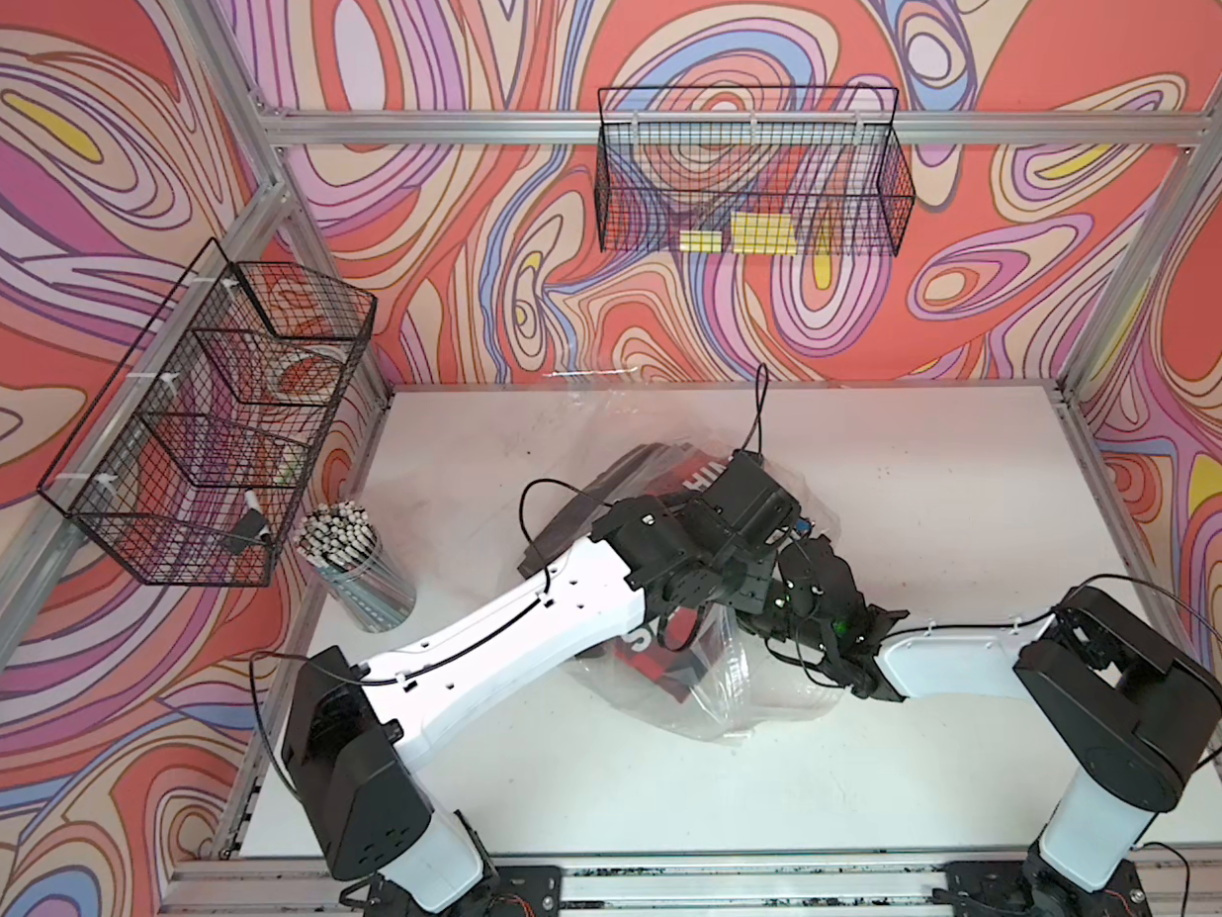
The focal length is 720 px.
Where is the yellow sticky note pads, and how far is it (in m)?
(747, 236), 0.847 m
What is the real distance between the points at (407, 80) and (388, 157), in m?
0.11
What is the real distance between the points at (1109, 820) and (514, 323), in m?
1.00
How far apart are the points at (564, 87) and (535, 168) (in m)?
0.12
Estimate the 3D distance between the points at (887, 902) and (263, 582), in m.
0.71
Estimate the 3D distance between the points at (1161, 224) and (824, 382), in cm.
53.1
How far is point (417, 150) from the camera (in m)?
0.96
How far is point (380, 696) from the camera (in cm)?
43.1
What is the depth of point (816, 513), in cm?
93.4
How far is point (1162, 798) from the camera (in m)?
0.46
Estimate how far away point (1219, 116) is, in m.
0.90
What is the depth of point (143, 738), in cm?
74.0
